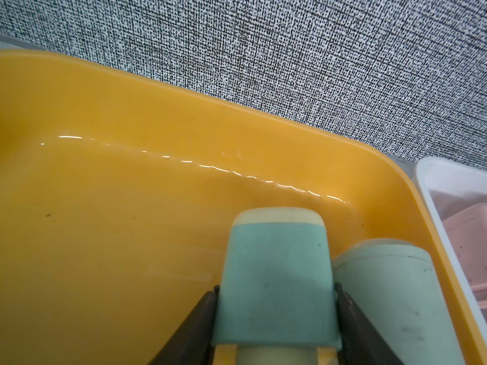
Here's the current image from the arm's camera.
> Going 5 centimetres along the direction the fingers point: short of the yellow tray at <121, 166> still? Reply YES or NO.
YES
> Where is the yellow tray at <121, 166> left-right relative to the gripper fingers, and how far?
5.5 inches left, more or less.
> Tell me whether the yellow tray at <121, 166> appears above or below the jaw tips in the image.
In the image, the yellow tray at <121, 166> is above the jaw tips.
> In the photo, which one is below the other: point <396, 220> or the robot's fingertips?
In the photo, the robot's fingertips are below point <396, 220>.
